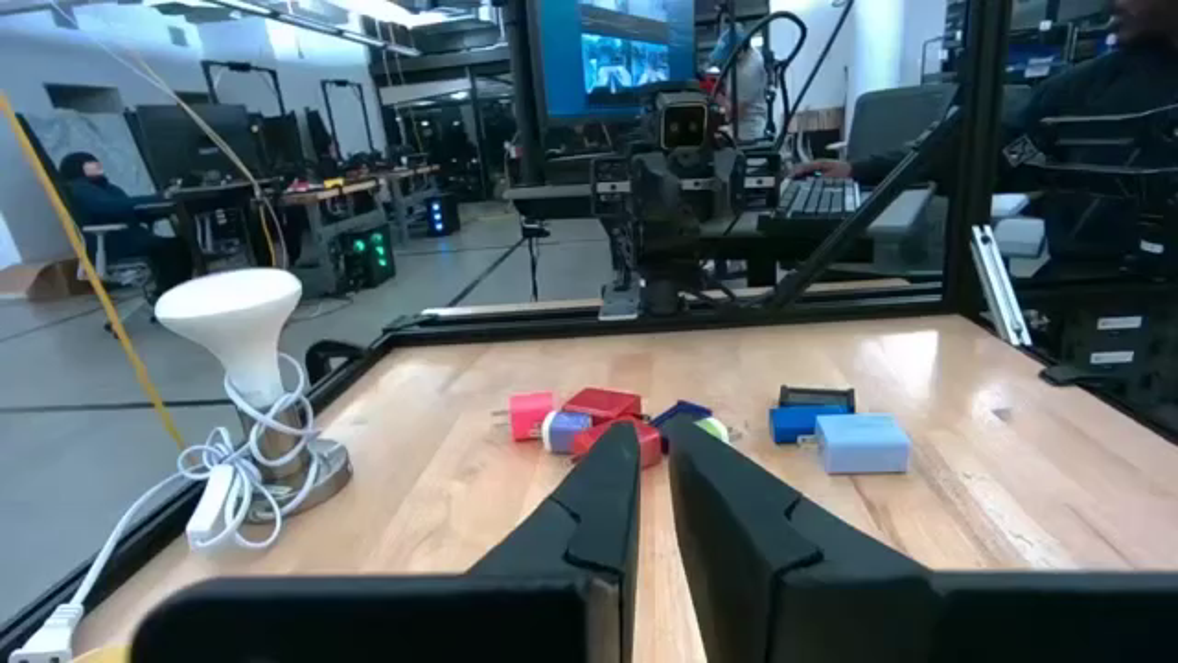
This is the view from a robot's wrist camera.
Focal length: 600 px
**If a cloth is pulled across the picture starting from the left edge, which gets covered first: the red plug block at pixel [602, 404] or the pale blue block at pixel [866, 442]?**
the red plug block

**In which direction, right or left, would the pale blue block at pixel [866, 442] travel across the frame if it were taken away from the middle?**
right

